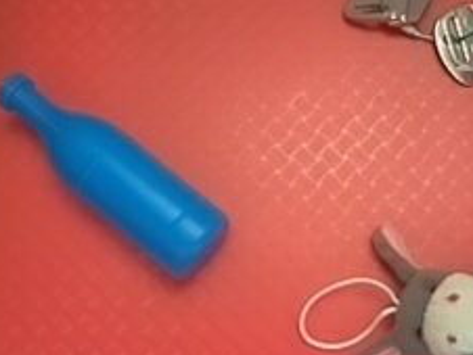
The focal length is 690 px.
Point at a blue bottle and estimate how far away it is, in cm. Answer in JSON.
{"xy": [99, 161], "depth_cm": 26.5}
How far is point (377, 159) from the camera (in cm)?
28.6
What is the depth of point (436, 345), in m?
0.25
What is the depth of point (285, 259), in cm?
28.2
